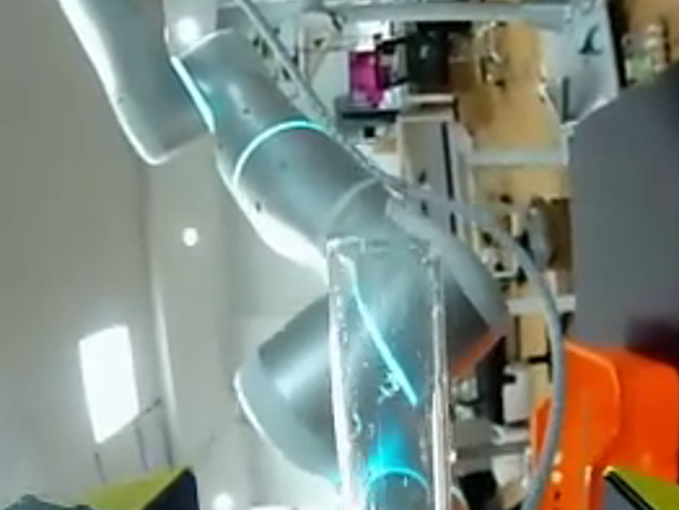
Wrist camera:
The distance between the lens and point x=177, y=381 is 3999 mm.
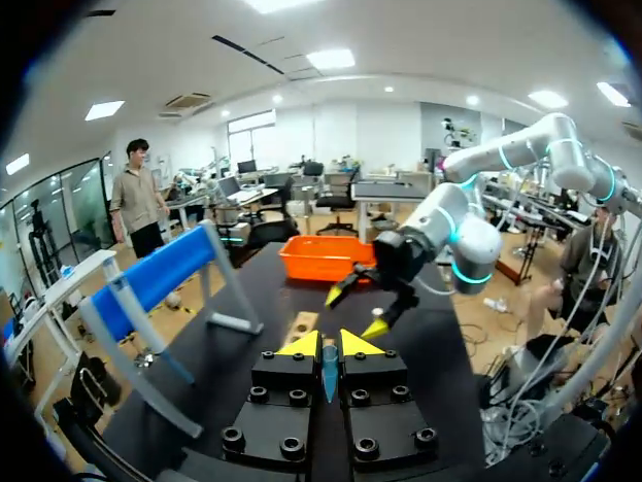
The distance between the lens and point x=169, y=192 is 3309 mm.
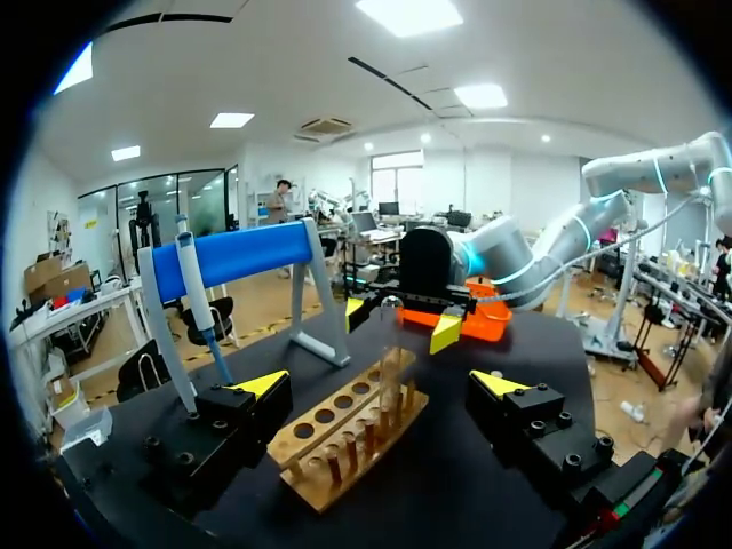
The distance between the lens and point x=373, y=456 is 245 mm.
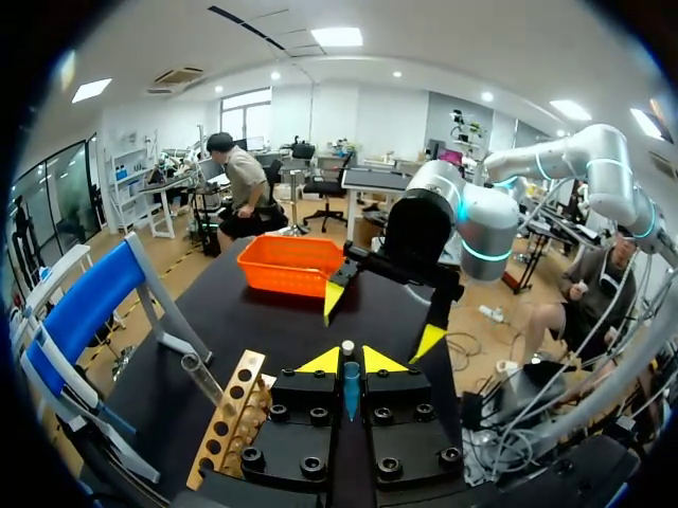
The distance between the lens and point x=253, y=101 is 4217 mm.
